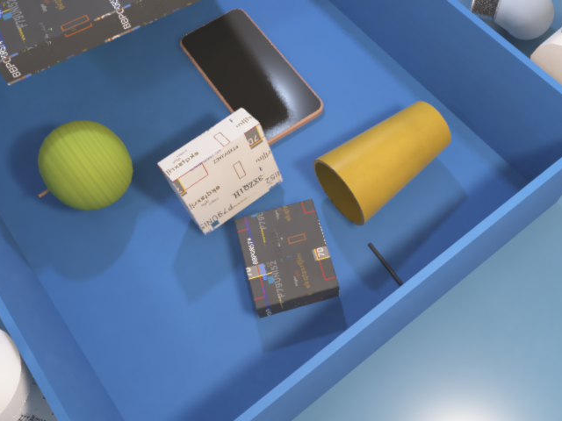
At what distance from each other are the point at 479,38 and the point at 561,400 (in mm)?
285

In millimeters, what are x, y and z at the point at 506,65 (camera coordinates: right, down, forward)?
(173, -111, 447)

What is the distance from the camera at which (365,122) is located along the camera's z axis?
55.7 centimetres

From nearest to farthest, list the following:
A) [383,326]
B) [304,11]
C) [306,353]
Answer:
1. [383,326]
2. [306,353]
3. [304,11]

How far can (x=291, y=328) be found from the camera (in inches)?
18.93

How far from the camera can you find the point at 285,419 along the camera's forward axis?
1.411 feet

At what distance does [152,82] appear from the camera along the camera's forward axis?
600 mm

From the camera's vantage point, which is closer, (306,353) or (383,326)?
(383,326)

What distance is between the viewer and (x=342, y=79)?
0.581m

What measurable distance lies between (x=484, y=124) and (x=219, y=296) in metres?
0.277

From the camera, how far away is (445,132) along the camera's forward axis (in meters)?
0.489

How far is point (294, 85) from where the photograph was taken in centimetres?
57.3

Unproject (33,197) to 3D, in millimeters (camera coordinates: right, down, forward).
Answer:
(-227, -12, 556)

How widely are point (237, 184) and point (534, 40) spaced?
0.336m

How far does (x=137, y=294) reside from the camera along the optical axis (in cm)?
50.6

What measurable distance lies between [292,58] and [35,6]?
0.778ft
